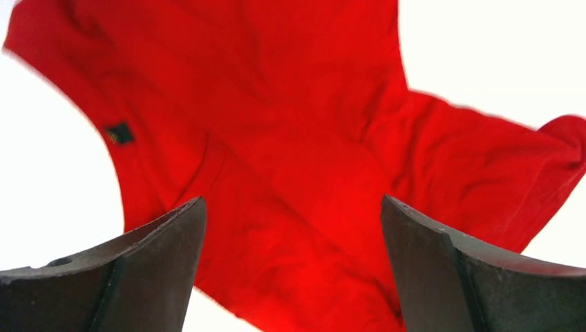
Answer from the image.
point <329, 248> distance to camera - 12.2 in
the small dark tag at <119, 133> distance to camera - 8.8 in
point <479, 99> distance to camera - 12.9 in
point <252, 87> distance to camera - 9.7 in
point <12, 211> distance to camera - 8.5 in
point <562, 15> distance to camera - 13.2 in
